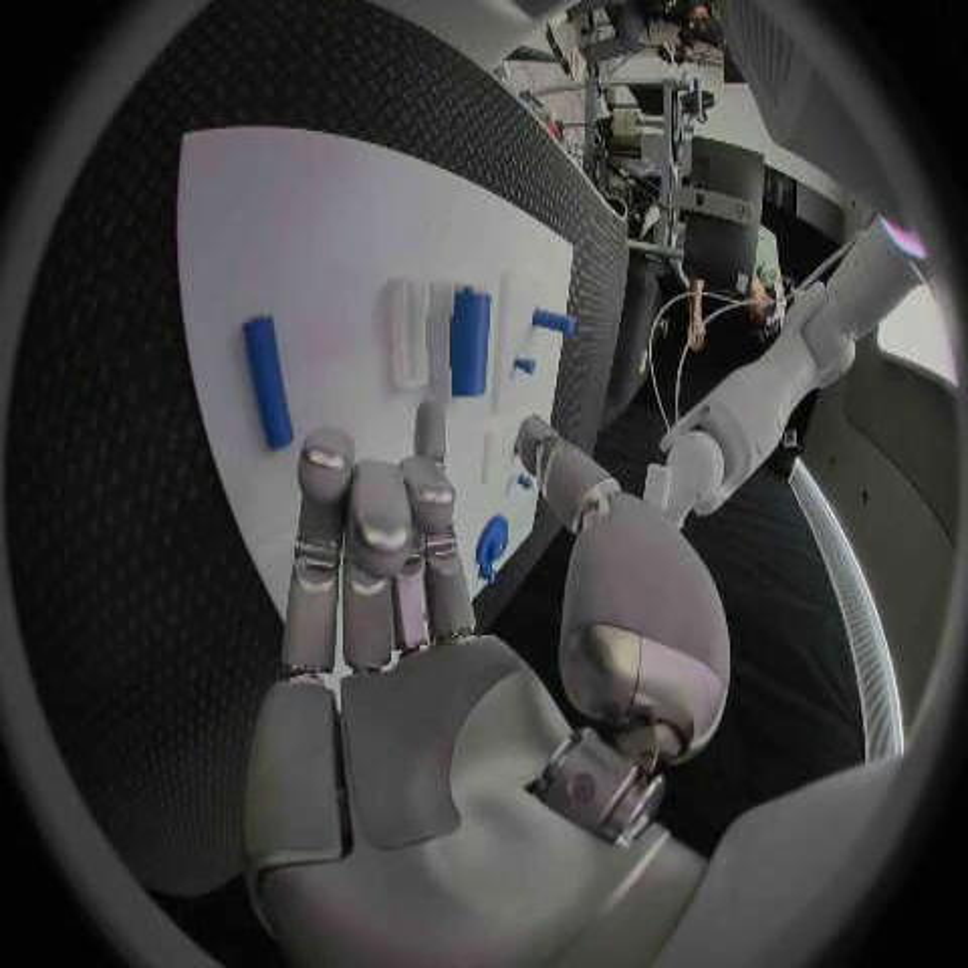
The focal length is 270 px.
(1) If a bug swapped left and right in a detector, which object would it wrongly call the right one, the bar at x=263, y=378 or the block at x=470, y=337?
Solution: the bar
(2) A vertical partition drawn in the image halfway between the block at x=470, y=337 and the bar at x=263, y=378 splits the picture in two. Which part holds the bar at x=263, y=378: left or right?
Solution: left
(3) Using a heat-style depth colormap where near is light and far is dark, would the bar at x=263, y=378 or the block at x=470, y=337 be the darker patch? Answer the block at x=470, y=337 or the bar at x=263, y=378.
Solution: the block
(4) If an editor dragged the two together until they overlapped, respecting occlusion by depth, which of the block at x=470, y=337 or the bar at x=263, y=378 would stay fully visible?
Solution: the bar
